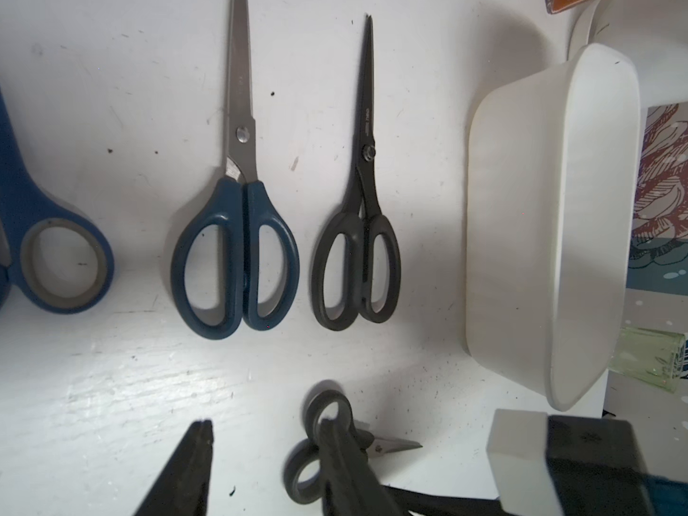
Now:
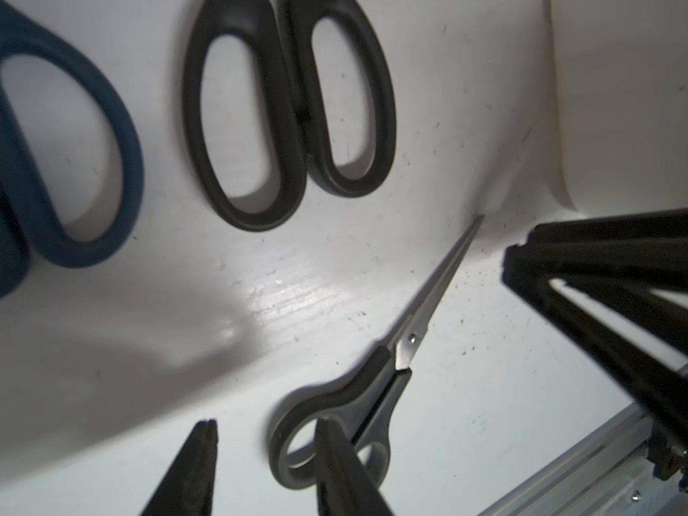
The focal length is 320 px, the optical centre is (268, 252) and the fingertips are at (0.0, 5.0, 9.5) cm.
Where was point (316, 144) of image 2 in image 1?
[366, 292]
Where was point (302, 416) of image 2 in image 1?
[305, 458]
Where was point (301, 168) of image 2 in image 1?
[359, 303]
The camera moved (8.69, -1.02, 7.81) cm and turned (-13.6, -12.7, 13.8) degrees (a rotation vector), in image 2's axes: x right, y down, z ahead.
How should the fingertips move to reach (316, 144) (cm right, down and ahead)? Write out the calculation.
In image 1: (366, 292)
Lens distortion: small
With the camera's turn undone = (366, 292) rotated by (13.6, 12.7, -13.8) degrees = (450, 180)
Shift in x = 450 - 316 = 134 px
Pixels from centre = 450 - 268 = 182 px
Depth = (focal length · move right - pixels from centre · move ahead) / shift = (320 · 8.69 - 182 · 7.81) / 134 = (2780.8 - 1421.42) / 134 = 1359.38 / 134 = 10.1 cm
Right of the camera ≈ 1.5 cm
Down from the camera ≈ -3.2 cm
From the fingertips = (right, down, depth) - fingertips = (1.5, -3.2, 10.1) - (0.0, 5.0, 9.5) = (1.5, -8.2, 0.6) cm
If I closed now, would that point be between the fingertips? no
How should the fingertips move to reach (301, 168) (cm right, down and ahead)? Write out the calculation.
In image 1: (359, 303)
Lens distortion: small
With the camera's turn undone = (359, 303) rotated by (13.6, 12.7, -13.8) degrees = (443, 194)
Shift in x = 443 - 301 = 142 px
Pixels from centre = 443 - 268 = 175 px
Depth = (focal length · move right - pixels from centre · move ahead) / shift = (320 · 8.69 - 175 · 7.81) / 142 = (2780.8 - 1366.75) / 142 = 1414.05 / 142 = 10.0 cm
Right of the camera ≈ 1.0 cm
Down from the camera ≈ -2.4 cm
From the fingertips = (right, down, depth) - fingertips = (1.0, -2.4, 10.0) - (0.0, 5.0, 9.5) = (1.0, -7.4, 0.5) cm
If I closed now, would that point be between the fingertips? no
